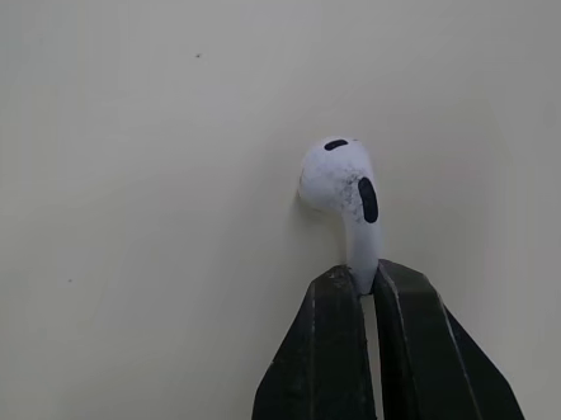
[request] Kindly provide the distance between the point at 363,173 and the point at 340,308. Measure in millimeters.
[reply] Approx. 28mm
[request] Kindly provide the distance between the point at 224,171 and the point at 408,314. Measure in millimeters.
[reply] Approx. 57mm
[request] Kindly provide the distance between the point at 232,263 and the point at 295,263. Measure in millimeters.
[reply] Approx. 14mm
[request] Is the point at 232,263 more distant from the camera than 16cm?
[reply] Nope
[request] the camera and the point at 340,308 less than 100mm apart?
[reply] Yep
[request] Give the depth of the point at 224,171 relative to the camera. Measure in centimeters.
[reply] Approx. 11.3cm
